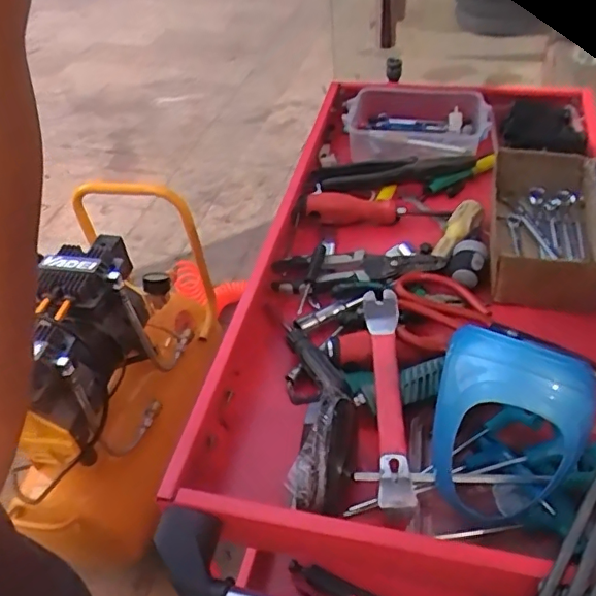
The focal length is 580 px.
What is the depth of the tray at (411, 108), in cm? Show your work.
Endpoints: (343, 125), (491, 117)
Real size ≈ 20.5 cm
Size in pixels = sqrt((491 - 343)^2 + (125 - 117)^2) = 148 px
Distance = focal length * real size / size in pixels = 580 * 20.5 / 148 = 80.3 cm
